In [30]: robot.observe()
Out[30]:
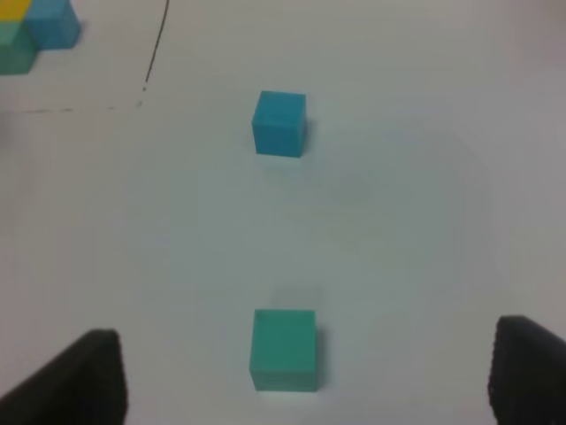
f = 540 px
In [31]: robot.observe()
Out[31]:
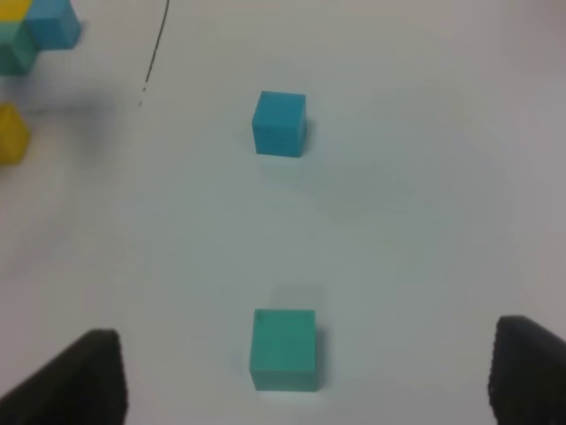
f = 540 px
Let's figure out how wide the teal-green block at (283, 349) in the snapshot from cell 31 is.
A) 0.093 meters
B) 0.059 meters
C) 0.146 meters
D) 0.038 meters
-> D
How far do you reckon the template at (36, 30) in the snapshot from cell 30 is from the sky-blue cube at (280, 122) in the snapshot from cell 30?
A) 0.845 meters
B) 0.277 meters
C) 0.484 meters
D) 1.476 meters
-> B
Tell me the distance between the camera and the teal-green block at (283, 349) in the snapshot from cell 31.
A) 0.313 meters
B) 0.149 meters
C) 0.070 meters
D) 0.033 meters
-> A
